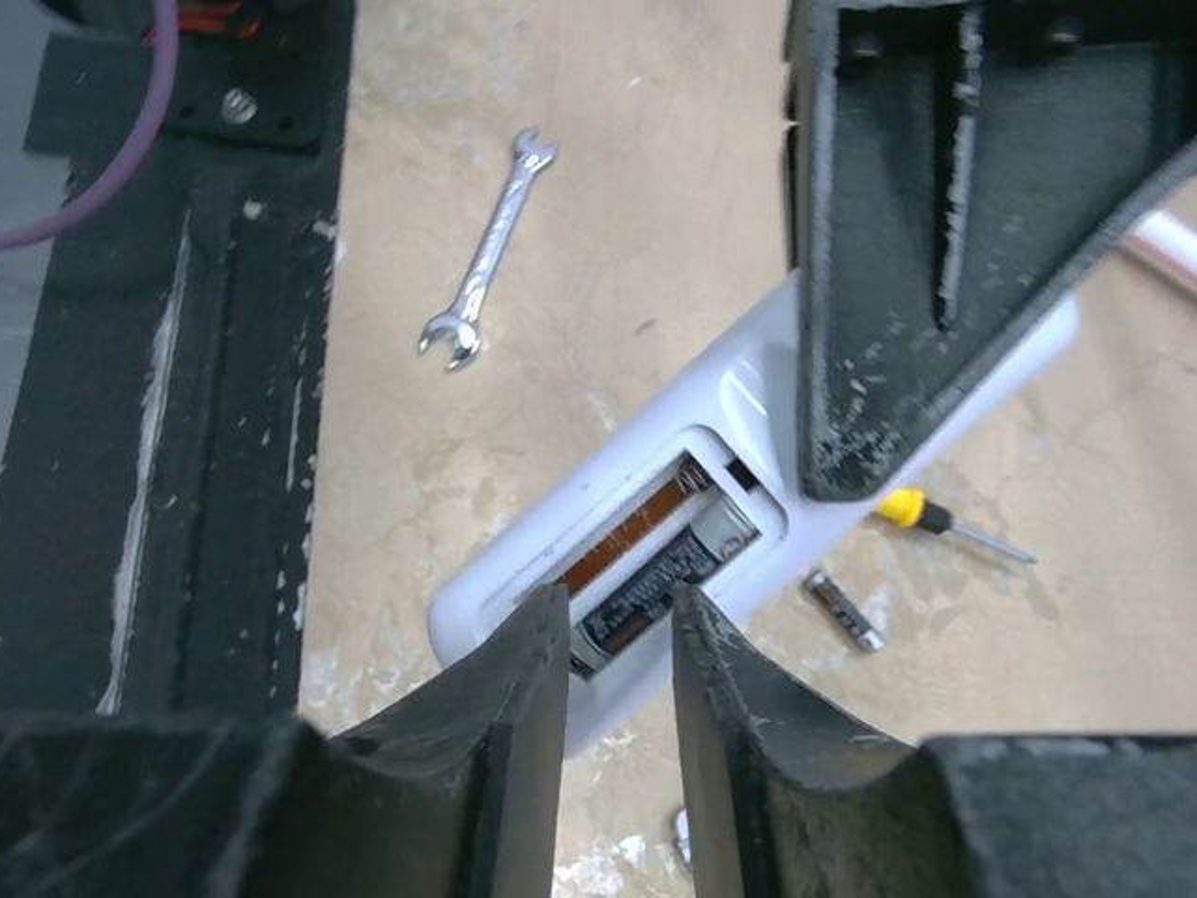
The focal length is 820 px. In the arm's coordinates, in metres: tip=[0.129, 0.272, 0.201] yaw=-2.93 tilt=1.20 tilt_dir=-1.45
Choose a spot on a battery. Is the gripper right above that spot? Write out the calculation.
Battery: at (719, 532)
Where the gripper would land: (612, 611)
Gap right in the picture ≈ 0.017 m
Gap up in the picture ≈ 0.014 m
Picture right, in the arm's axes = (cos(yaw), sin(yaw)) = (cos(-2.93), sin(-2.93)) = (-0.978, -0.210)
Picture up, in the arm's axes = (-sin(yaw), cos(yaw)) = (0.210, -0.978)
Move = gap right * picture right + gap up * picture up = 0.017 * (-0.978, -0.210) + 0.014 * (0.210, -0.978) = (-0.014, -0.017) m
Target = tip + move = (0.129, 0.272) + (-0.014, -0.017) = (0.115, 0.255) m
Length of the move = sqrt((-0.014)^2 + (-0.017)^2) = 0.022 m
Lined up (within 0.02 m)? 0.022 >= 0.02, so no
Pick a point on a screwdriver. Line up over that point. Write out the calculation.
Screwdriver: at (917, 513)
Where the gripper would land: (612, 611)
Gap right in the picture ≈ 0.175 m
Gap up in the picture ≈ 0.082 m
Picture right, in the arm's axes = (cos(yaw), sin(yaw)) = (cos(-2.93), sin(-2.93)) = (-0.978, -0.210)
Picture up, in the arm's axes = (-sin(yaw), cos(yaw)) = (0.210, -0.978)
Move = gap right * picture right + gap up * picture up = 0.175 * (-0.978, -0.210) + 0.082 * (0.210, -0.978) = (-0.154, -0.117) m
Target = tip + move = (0.129, 0.272) + (-0.154, -0.117) = (-0.025, 0.155) m
Length of the move = sqrt((-0.154)^2 + (-0.117)^2) = 0.193 m
Lined up to begin with (within 0.02 m)? 0.193 >= 0.02, so no
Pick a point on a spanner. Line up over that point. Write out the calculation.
Spanner: at (455, 326)
Where the gripper would land: (612, 611)
Gap right in the picture ≈ -0.034 m
Gap up in the picture ≈ 0.154 m
Picture right, in the arm's axes = (cos(yaw), sin(yaw)) = (cos(-2.93), sin(-2.93)) = (-0.978, -0.210)
Picture up, in the arm's axes = (-sin(yaw), cos(yaw)) = (0.210, -0.978)
Move = gap right * picture right + gap up * picture up = -0.034 * (-0.978, -0.210) + 0.154 * (0.210, -0.978) = (0.066, -0.143) m
Target = tip + move = (0.129, 0.272) + (0.066, -0.143) = (0.195, 0.129) m
Length of the move = sqrt(0.066^2 + (-0.143)^2) = 0.157 m
Lined up to begin with (within 0.02 m)? 0.157 >= 0.02, so no
